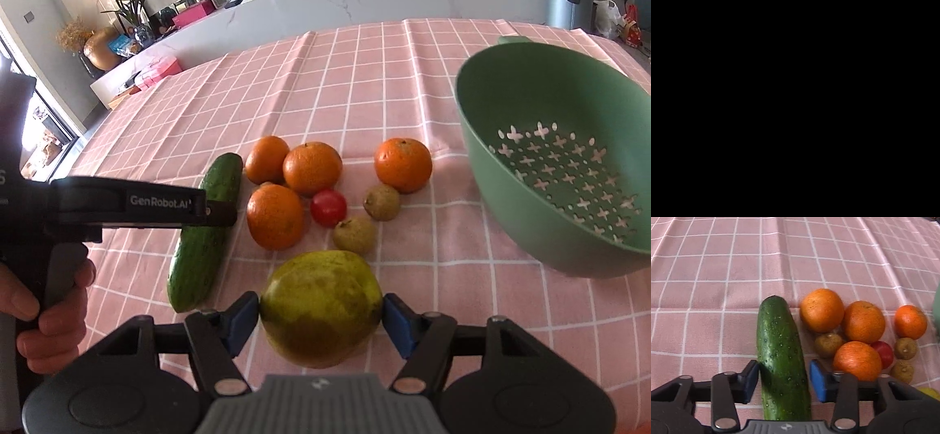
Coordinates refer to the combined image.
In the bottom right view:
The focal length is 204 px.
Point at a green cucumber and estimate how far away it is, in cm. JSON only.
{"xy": [781, 360], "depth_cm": 13.9}
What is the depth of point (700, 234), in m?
0.267
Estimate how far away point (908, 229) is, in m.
0.384
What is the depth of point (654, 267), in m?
0.222
